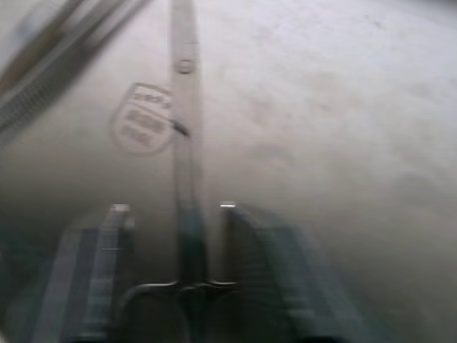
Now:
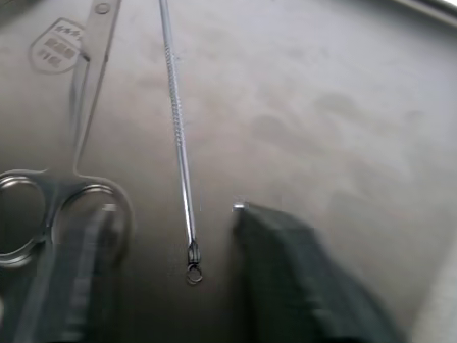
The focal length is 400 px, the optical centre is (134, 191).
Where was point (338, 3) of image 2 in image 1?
out of view
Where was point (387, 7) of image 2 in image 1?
out of view
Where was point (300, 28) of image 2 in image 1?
[418, 55]
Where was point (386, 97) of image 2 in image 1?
out of view
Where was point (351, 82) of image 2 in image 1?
out of view
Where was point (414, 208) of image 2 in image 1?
out of view
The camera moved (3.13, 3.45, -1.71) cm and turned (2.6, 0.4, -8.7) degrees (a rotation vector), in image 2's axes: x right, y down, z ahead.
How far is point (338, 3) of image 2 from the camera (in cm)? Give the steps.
Same point in image 1: out of view, so can't triangulate
Depth ≈ 13.7 cm
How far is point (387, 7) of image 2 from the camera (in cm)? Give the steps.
Same point in image 1: out of view, so can't triangulate
Depth ≈ 13.2 cm
